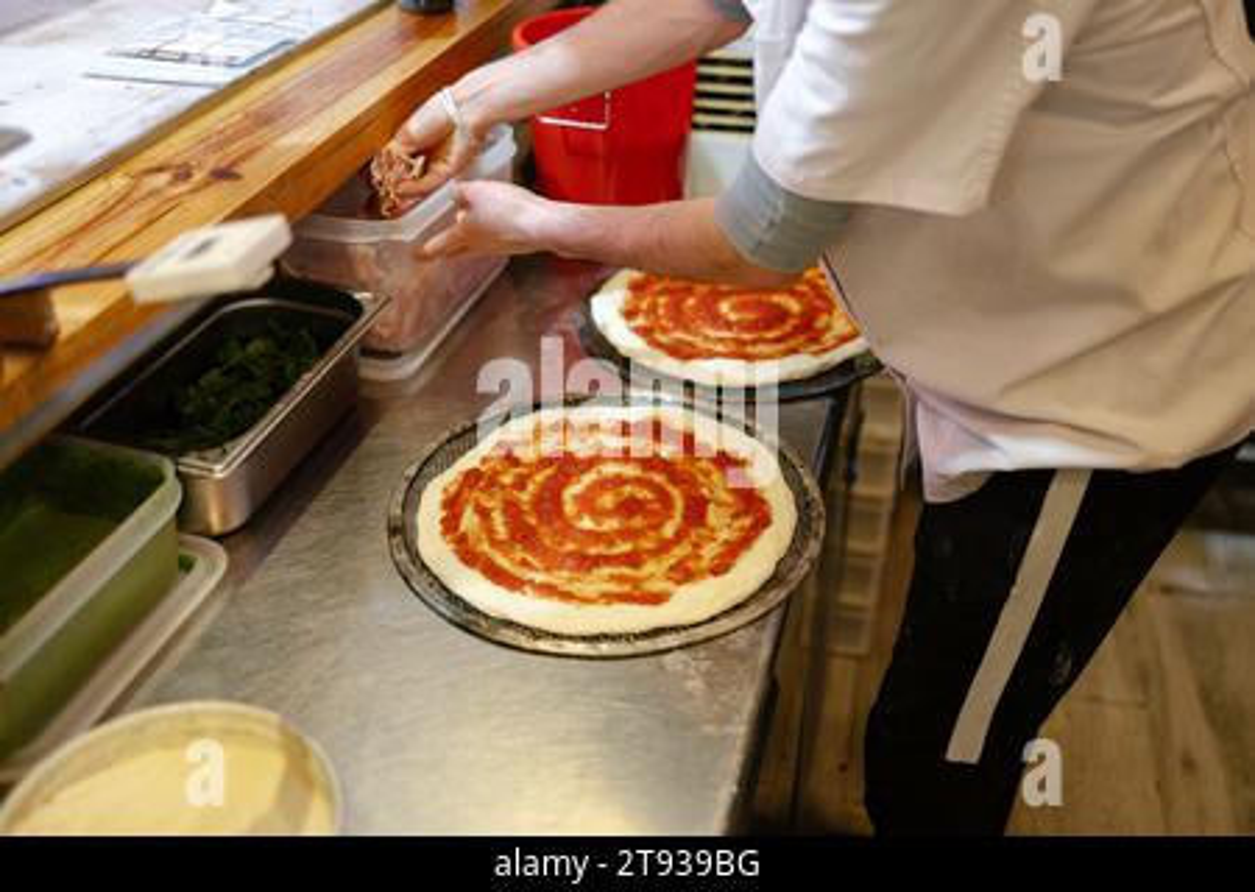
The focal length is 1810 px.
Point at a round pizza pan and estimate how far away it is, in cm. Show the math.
Position in the image: (623, 639)
Endpoints: (394, 550), (807, 572)
Span in pixels = √((807 - 394)² + (572 - 550)²) = 414 px
Real span ≈ 34.2 cm
Distance = focal length × real span / span in pixels = 1810 × 34.2 / 414 = 149.5 cm
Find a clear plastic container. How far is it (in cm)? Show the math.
Position in the image: (400, 266)
Endpoints: (363, 374), (511, 135)
Span in pixels = √((511 - 363)² + (374 - 135)²) = 281 px
Real span ≈ 26.7 cm
Distance = focal length × real span / span in pixels = 1810 × 26.7 / 281 = 172.0 cm
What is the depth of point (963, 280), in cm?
139.5
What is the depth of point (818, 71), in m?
1.236
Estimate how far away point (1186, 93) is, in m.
1.300
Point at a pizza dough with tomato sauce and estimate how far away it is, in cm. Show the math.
Position in the image: (609, 519)
Endpoints: (419, 531), (796, 511)
Span in pixels = √((796 - 419)² + (531 - 511)²) = 378 px
Real span ≈ 32.1 cm
Distance = focal length × real span / span in pixels = 1810 × 32.1 / 378 = 153.7 cm
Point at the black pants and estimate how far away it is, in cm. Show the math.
Position in the image: (971, 617)
Endpoints: (874, 823), (1231, 450)
Span in pixels = √((1231 - 874)² + (823 - 450)²) = 516 px
Real span ≈ 43.7 cm
Distance = focal length × real span / span in pixels = 1810 × 43.7 / 516 = 153.3 cm
